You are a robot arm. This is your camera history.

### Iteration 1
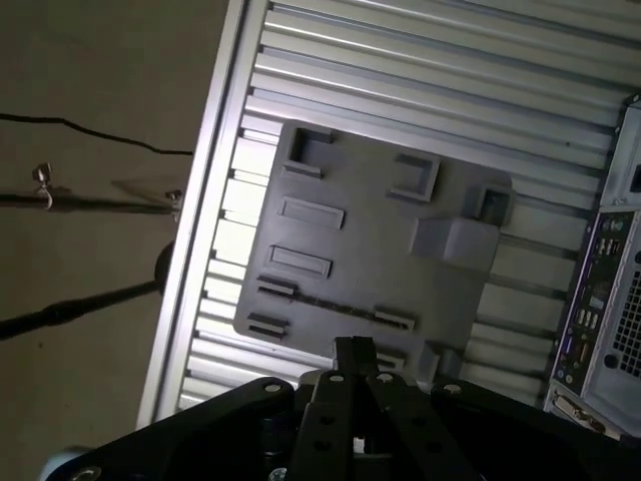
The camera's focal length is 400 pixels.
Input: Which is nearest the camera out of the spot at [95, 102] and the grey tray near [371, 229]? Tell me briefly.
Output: The grey tray near [371, 229].
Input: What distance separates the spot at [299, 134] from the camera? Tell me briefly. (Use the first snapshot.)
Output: 338 mm.

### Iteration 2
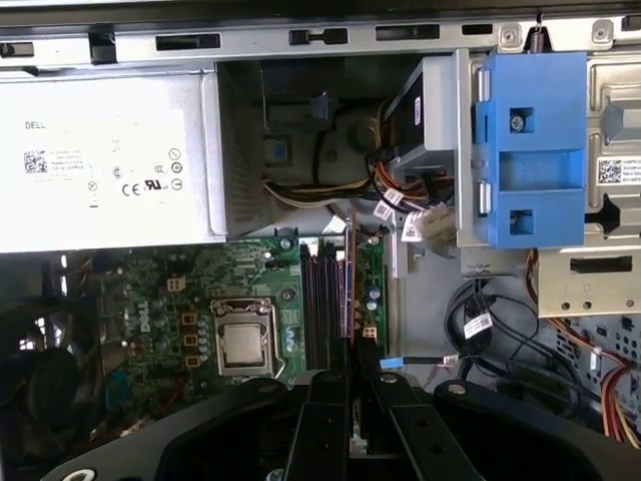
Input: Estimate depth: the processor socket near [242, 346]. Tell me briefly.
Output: Depth: 330 mm.

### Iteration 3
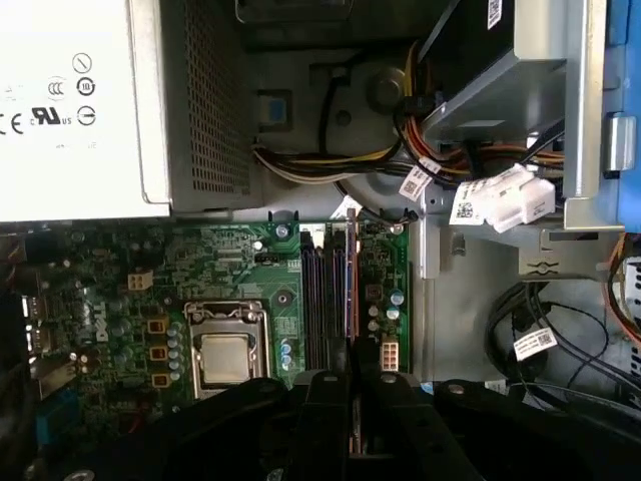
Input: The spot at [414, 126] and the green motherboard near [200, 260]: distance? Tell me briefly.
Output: approx 153 mm
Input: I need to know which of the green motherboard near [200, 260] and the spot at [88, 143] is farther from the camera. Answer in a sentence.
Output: The more distant is the green motherboard near [200, 260].
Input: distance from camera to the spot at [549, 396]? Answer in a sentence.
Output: The depth is 254 mm.
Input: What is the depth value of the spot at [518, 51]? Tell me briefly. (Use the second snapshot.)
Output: Roughly 166 mm.
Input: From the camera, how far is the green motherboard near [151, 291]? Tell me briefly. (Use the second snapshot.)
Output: Depth: 331 mm.
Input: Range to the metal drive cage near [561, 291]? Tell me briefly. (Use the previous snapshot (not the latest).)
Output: 182 mm, roughly.
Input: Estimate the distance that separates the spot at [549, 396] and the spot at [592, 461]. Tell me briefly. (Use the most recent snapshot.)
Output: approx 212 mm
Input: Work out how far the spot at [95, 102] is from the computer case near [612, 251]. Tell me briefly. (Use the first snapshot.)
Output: Straight line: 1289 mm.
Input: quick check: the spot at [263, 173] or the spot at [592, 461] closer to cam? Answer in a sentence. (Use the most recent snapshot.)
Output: That would be the spot at [592, 461].
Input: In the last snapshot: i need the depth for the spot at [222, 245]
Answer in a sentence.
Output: The camera is 253 mm from the spot at [222, 245].
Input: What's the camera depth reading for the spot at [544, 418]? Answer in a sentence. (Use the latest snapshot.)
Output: The depth is 93 mm.
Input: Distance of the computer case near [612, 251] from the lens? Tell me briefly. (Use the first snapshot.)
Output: Estimated at 324 mm.
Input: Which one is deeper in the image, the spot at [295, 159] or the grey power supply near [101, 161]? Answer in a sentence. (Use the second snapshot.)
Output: The spot at [295, 159] is the more distant one.
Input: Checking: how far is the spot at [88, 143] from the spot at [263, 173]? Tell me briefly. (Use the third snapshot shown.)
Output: Approximately 151 mm.
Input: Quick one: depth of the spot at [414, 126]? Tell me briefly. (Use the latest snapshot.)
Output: Close to 201 mm.
